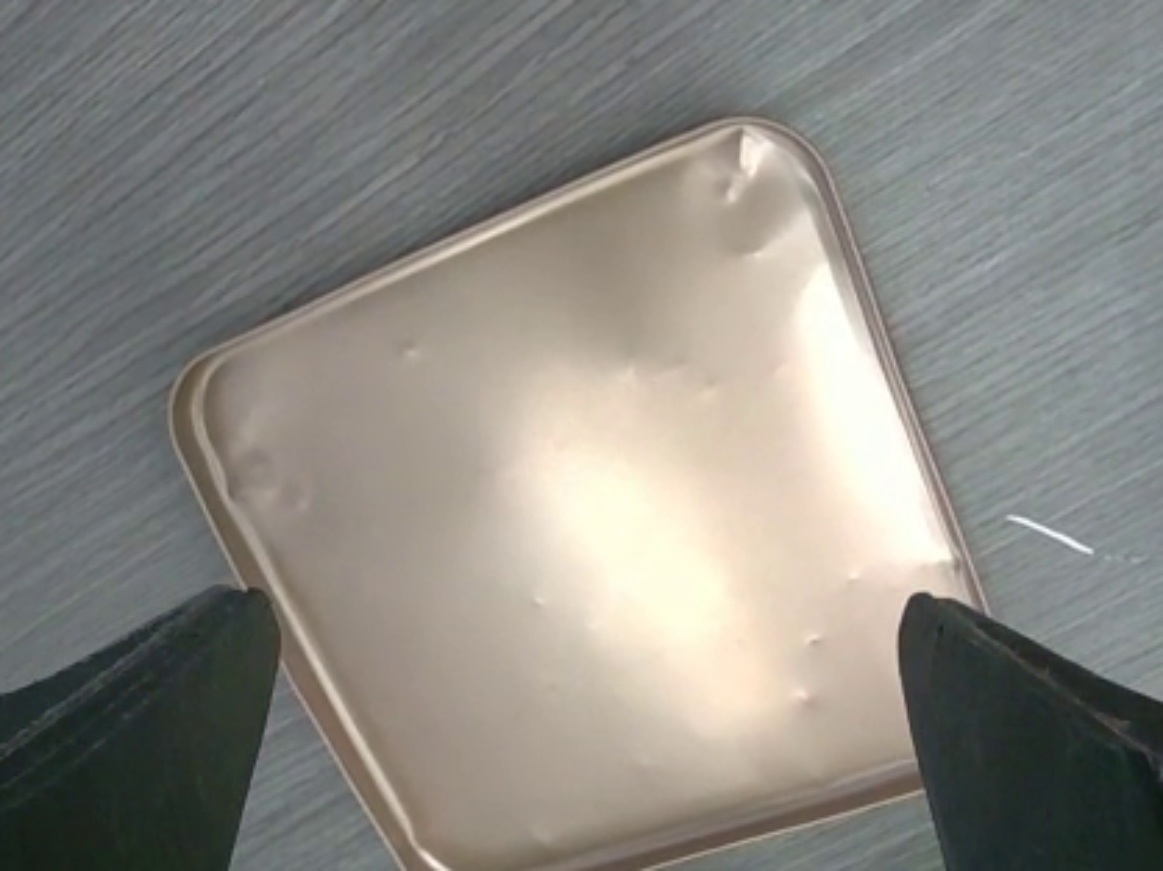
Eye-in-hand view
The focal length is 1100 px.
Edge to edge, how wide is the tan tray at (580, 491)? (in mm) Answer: 190 mm
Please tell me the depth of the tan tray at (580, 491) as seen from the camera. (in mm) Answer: 295 mm
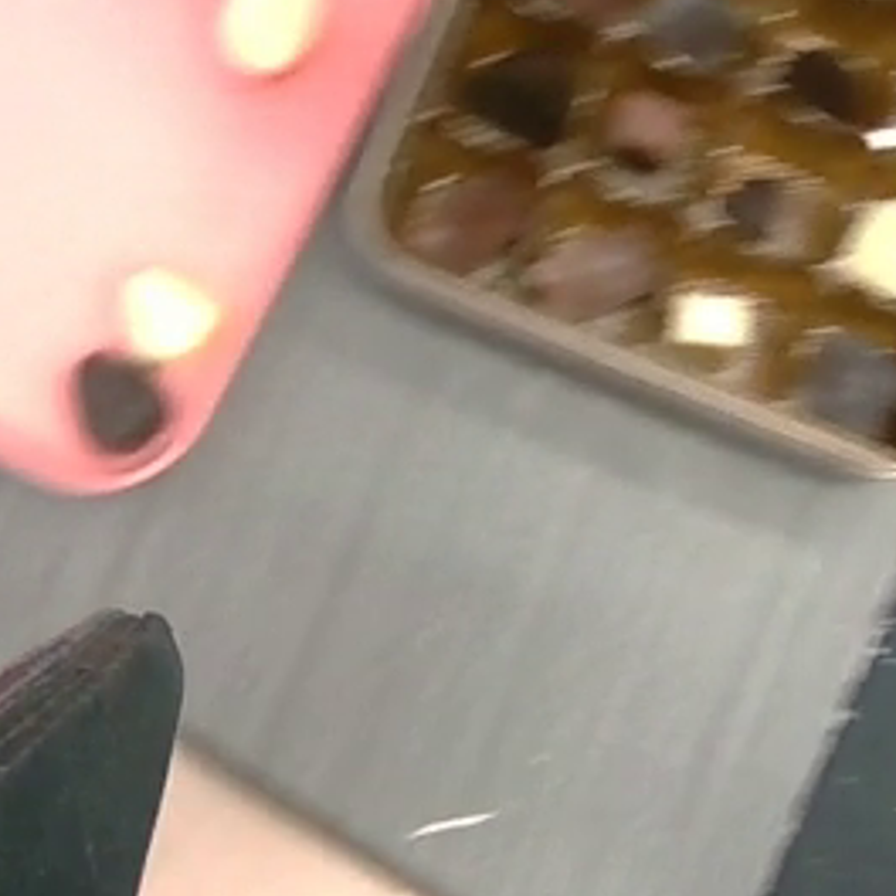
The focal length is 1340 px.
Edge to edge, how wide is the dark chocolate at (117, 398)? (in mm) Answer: 27 mm
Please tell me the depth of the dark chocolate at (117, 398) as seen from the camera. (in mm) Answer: 401 mm
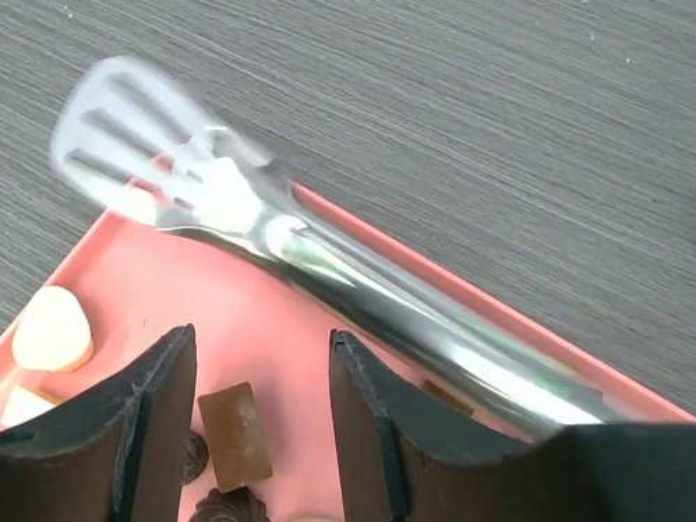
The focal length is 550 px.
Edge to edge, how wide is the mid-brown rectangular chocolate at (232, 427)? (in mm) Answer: 21 mm
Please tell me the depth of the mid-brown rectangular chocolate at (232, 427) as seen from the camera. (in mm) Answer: 202 mm
